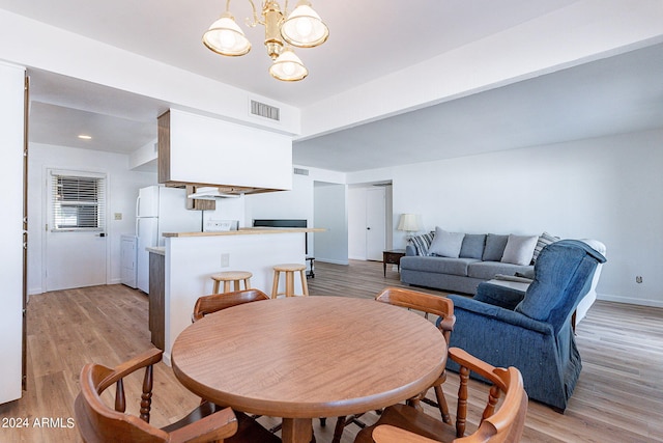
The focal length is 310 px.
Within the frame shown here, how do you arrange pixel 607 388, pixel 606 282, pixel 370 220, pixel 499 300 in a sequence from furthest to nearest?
pixel 370 220 > pixel 606 282 > pixel 499 300 > pixel 607 388

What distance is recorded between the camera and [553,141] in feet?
15.9

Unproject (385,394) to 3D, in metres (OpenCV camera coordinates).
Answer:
(0.14, 0.45, 0.81)

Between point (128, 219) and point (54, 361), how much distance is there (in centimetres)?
384

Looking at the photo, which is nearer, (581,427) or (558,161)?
(581,427)

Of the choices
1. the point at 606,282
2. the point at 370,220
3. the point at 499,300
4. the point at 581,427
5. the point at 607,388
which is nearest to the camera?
the point at 581,427

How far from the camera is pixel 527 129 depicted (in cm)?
415

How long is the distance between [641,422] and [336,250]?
21.1 ft

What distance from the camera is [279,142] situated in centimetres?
342

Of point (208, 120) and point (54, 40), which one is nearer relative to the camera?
point (54, 40)

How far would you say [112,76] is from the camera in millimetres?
2217

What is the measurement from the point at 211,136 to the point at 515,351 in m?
2.94

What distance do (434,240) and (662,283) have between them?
3.00m

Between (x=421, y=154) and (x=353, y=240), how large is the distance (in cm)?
385

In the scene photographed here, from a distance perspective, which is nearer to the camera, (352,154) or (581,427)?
(581,427)

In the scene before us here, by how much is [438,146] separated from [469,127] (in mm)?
1079

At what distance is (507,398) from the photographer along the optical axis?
72 cm

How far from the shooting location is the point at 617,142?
445 cm

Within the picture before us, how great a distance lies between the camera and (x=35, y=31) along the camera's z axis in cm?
194

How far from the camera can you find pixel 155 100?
2455 mm

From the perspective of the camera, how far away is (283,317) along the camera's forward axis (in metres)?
1.40

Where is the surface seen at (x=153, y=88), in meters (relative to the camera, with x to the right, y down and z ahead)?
(-1.37, -1.02, 2.41)

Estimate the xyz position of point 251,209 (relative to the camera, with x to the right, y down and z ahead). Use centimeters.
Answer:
(-167, -26, 647)
